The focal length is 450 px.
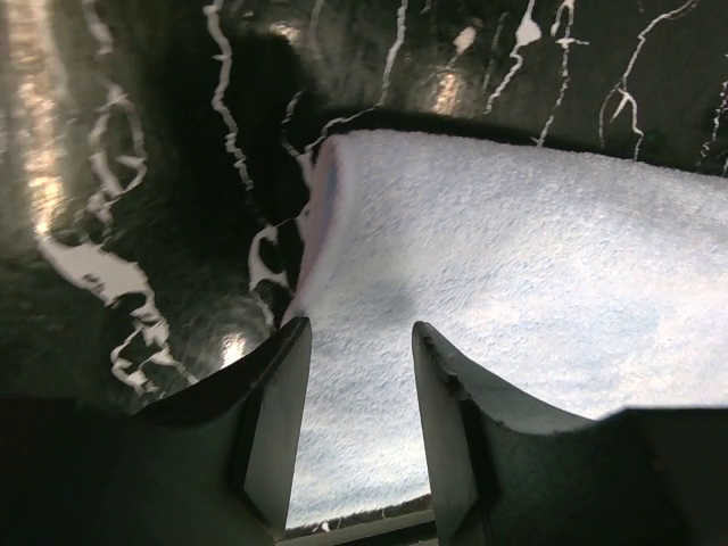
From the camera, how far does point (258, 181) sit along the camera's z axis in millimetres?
126

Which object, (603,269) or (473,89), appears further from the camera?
(603,269)

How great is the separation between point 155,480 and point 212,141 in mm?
90

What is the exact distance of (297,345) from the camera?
0.13 metres

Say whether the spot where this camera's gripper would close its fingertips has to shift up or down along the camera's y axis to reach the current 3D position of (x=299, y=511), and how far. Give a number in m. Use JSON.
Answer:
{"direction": "down", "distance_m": 0.082}

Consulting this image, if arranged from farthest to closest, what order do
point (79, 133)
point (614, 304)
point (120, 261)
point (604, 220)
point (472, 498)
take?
point (614, 304), point (604, 220), point (120, 261), point (79, 133), point (472, 498)

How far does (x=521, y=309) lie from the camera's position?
175 millimetres

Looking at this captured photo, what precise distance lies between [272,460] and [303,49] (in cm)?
9.9

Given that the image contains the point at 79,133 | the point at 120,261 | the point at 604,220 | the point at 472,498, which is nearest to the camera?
the point at 472,498

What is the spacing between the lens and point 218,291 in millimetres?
142

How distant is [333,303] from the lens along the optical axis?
0.15 meters

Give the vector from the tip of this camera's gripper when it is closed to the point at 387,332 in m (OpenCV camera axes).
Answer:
(0.010, 0.001, 0.012)

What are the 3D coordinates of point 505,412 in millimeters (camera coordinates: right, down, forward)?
(24, 23, 76)

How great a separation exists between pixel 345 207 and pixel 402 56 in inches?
1.73

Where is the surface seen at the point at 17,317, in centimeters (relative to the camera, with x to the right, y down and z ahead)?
(-9.9, 1.2, 12.4)

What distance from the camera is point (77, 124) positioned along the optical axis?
103mm

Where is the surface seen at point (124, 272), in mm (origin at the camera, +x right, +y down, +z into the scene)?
(-70, -1, 127)

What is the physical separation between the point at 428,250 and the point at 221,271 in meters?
0.07

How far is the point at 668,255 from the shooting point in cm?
18.4

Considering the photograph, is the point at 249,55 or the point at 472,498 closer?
the point at 472,498

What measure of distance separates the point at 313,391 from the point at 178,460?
11.7 cm

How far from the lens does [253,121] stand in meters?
0.12

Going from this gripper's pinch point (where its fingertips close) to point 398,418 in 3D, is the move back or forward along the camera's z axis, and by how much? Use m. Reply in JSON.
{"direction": "forward", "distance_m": 0.036}

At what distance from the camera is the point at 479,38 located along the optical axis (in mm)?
125

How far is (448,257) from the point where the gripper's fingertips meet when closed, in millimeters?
40

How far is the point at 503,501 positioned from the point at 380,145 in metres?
0.10

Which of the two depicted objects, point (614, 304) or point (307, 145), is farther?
point (614, 304)
